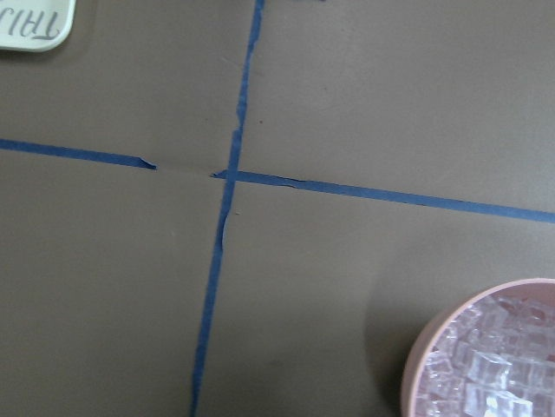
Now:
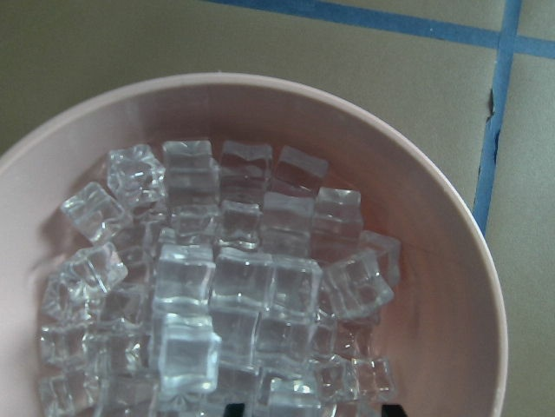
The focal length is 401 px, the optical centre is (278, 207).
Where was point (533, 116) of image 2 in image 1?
out of view
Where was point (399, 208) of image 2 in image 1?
out of view
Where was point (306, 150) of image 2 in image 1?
[539, 300]
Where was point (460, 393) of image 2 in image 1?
out of view
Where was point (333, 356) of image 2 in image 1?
out of view
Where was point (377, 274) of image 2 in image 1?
out of view
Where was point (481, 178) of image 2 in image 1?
out of view
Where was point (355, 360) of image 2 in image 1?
out of view
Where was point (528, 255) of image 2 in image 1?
out of view
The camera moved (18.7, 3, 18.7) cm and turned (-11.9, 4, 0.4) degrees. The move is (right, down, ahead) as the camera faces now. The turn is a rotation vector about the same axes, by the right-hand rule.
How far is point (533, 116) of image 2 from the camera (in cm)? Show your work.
In image 1: out of view, so can't triangulate
Estimated depth ≈ 24.1 cm
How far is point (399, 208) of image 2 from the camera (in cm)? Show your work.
In image 1: out of view, so can't triangulate
Estimated depth ≈ 16.9 cm
